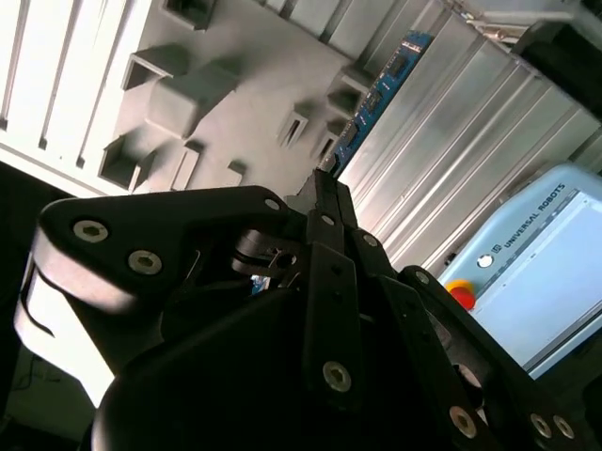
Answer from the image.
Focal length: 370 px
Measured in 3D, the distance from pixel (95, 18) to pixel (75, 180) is 172 millimeters.
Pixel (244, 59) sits 334 millimeters from the camera.
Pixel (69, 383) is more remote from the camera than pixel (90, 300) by 1592 millimeters.
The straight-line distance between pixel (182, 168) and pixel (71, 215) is 315 millimeters.
